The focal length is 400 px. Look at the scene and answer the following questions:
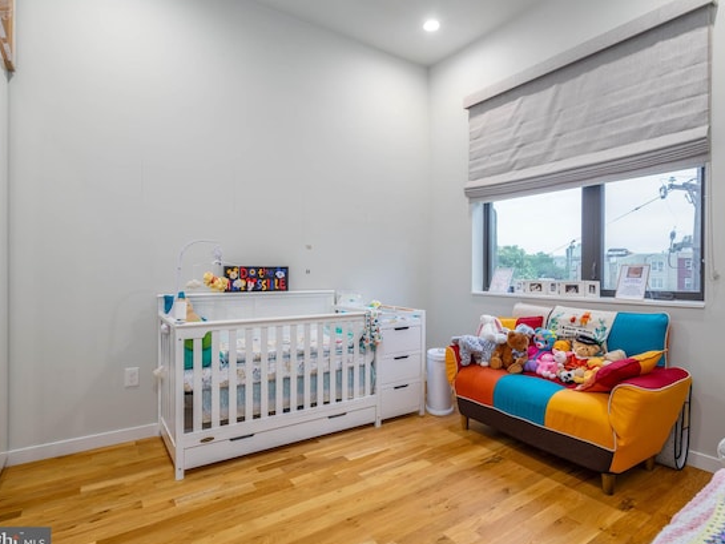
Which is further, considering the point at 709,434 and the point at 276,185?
the point at 276,185

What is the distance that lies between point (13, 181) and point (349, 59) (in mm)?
2395

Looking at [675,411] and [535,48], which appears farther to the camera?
[535,48]

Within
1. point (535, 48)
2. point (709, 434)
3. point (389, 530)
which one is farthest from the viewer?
point (535, 48)

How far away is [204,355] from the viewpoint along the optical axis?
219 cm

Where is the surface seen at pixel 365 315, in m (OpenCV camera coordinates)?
(0.02, 0.28, 2.62)

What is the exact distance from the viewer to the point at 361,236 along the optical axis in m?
3.39

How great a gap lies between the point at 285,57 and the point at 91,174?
1.55m

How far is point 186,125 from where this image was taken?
2.66m

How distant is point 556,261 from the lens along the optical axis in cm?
291

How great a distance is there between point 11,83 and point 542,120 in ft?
10.3

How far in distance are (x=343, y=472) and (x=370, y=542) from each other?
1.77ft

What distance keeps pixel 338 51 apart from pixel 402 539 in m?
3.30

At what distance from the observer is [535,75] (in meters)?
2.77

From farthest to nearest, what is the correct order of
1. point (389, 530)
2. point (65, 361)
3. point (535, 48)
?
point (535, 48) > point (65, 361) > point (389, 530)

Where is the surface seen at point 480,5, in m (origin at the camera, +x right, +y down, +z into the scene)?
(0.85, -1.90, 2.84)

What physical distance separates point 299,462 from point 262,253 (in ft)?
4.65

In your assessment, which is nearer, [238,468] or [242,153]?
[238,468]

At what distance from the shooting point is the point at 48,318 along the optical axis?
2310mm

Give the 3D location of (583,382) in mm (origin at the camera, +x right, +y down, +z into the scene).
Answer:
(1154, 576, 2046)

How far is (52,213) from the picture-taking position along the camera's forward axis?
2.32 m

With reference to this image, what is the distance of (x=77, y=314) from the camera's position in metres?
2.38

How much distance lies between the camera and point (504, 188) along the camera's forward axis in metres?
3.03
